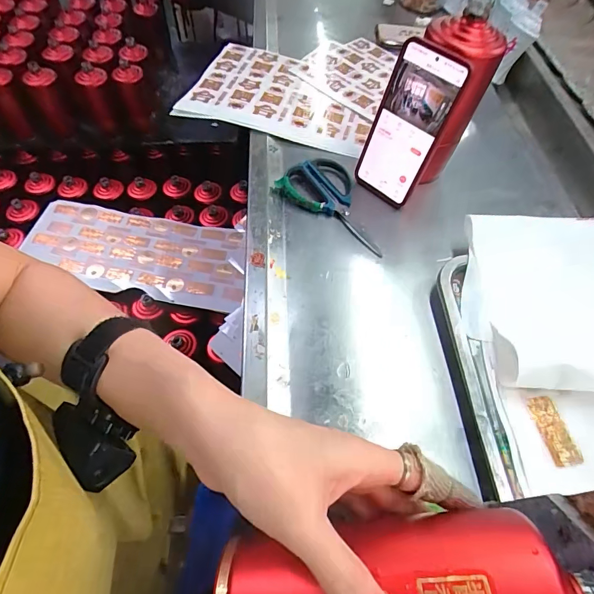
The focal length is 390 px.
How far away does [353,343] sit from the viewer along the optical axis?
1.290 ft

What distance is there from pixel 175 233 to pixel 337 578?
2.940ft

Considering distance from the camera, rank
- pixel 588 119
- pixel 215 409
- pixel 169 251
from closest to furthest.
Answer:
pixel 215 409 < pixel 588 119 < pixel 169 251

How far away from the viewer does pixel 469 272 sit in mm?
434

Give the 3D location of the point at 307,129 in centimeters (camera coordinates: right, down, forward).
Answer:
(1.6, -24.4, 57.3)

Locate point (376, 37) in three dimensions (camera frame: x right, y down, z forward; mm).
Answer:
(157, -517, 781)

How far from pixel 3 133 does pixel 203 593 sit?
1.322m

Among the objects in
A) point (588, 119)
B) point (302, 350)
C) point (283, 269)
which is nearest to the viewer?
point (302, 350)

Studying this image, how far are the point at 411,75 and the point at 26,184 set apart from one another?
108.4 centimetres

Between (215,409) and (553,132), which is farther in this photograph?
(553,132)

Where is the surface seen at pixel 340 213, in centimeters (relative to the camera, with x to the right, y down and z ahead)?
(5.3, -10.2, 48.3)

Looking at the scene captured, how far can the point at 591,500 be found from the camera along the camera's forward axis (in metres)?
0.223

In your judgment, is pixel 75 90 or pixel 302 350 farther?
pixel 75 90

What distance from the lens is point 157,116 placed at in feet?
3.655

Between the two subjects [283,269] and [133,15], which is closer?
[283,269]

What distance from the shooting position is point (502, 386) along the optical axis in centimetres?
36.8

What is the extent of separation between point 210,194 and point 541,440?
942 millimetres

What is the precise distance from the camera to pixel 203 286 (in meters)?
0.905

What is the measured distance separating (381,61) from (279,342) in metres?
0.610

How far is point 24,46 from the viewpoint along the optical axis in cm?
104.7

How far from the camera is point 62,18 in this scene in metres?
1.129

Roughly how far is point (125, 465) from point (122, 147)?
3.658 ft

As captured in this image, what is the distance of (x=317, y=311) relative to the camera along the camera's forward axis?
411 millimetres
